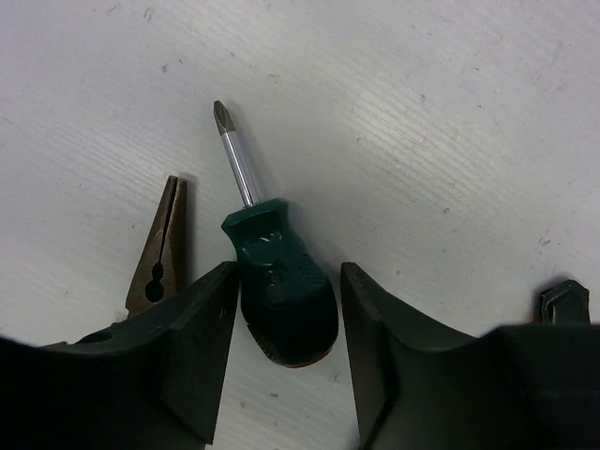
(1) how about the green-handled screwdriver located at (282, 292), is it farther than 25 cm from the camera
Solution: no
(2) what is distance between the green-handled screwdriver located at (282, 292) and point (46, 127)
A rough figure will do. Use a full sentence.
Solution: Measured in 3D, the distance from the green-handled screwdriver located at (282, 292) to point (46, 127) is 11 cm.
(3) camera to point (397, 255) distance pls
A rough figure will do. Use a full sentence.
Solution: Relative to the camera, point (397, 255) sits at a depth of 15 cm.
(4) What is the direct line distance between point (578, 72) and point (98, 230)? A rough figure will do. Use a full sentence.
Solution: The straight-line distance between point (578, 72) and point (98, 230) is 19 cm.
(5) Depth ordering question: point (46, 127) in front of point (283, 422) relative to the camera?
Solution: yes
